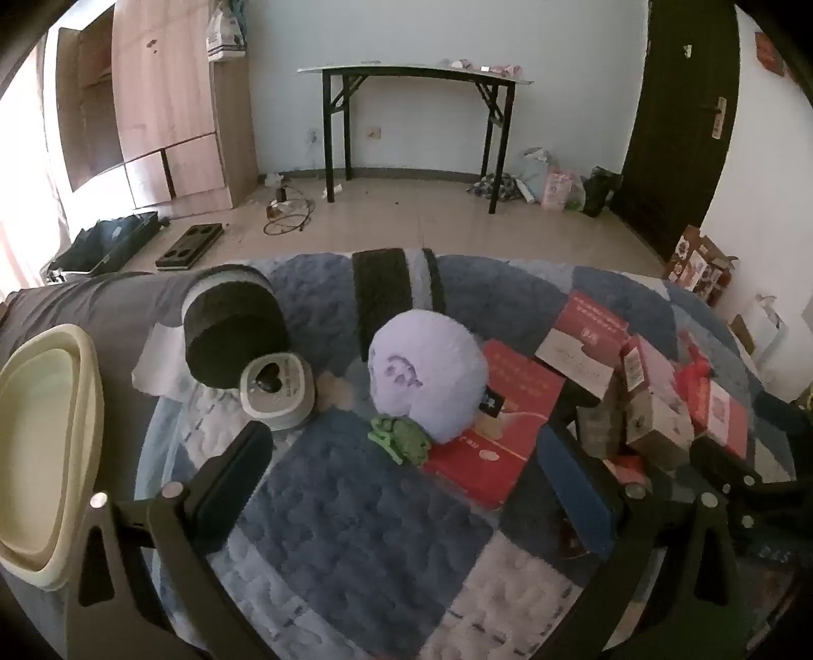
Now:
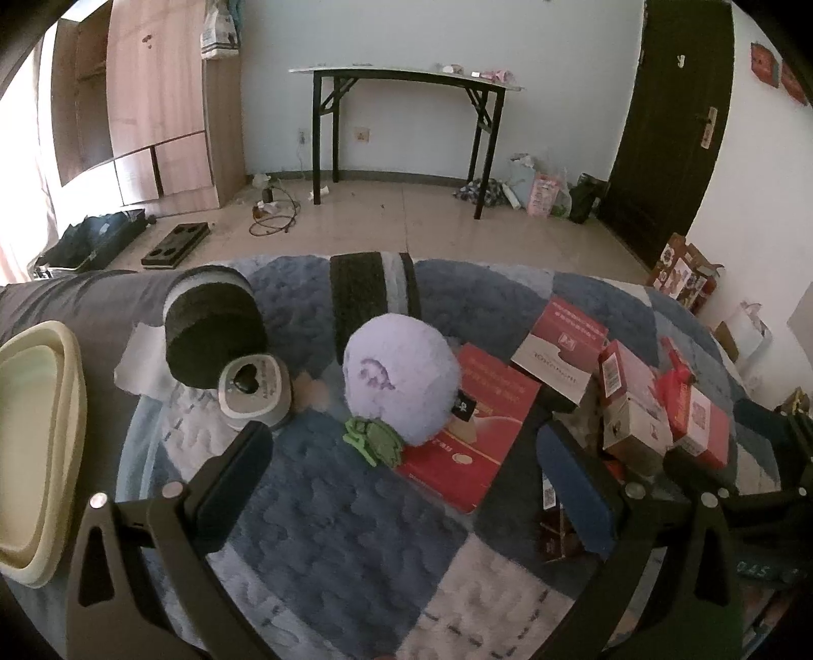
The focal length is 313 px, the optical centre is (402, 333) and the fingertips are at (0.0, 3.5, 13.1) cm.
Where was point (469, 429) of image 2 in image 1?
[495, 425]
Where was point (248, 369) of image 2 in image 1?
[271, 368]
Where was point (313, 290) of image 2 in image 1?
[333, 288]
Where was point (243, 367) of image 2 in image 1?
[265, 366]
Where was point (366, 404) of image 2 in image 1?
[393, 401]
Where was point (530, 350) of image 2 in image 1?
[553, 345]
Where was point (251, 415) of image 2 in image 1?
[274, 414]
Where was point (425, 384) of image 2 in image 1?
[452, 380]
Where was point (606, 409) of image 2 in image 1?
[629, 404]
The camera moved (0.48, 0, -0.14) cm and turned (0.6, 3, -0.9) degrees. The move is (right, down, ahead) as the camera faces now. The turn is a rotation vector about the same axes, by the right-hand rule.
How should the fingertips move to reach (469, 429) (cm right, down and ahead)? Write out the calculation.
Same point in image 1: (495, 425)
Lens distortion: small
Corrected for the turn = (495, 425) rotated by (-0.6, -3, 0.9) degrees = (476, 429)
Disparity in x = 476 - 469 = 7 px, too small to triangulate
Depth ≈ 17.0 cm
Right of the camera ≈ 3.8 cm
Down from the camera ≈ 5.4 cm
From the fingertips = (right, down, depth) - fingertips = (3.8, 5.4, 17.0) - (0.0, 3.5, 13.1) = (3.8, 1.9, 3.9) cm
Is that point where the fingertips would close? no
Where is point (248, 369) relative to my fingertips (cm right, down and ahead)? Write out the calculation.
Same point in image 1: (271, 368)
Lens distortion: small
Corrected for the turn = (271, 368) rotated by (-0.6, -3, 0.9) degrees = (251, 370)
Disparity in x = 251 - 248 = 3 px, too small to triangulate
Depth ≈ 18.1 cm
Right of the camera ≈ -9.7 cm
Down from the camera ≈ 2.3 cm
From the fingertips = (right, down, depth) - fingertips = (-9.7, 2.3, 18.1) - (0.0, 3.5, 13.1) = (-9.7, -1.2, 5.0) cm
Is that point where the fingertips would close? no
